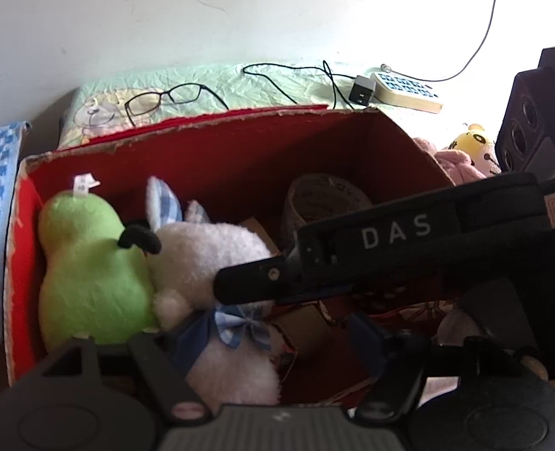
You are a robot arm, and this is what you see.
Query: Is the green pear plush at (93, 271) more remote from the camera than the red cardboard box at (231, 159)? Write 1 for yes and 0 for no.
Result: 0
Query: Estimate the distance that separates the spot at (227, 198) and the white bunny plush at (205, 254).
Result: 12.5 cm
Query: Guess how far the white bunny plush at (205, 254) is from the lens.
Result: 15.1 cm
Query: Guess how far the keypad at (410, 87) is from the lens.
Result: 59.4 cm
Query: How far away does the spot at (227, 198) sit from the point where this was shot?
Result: 27.0 cm
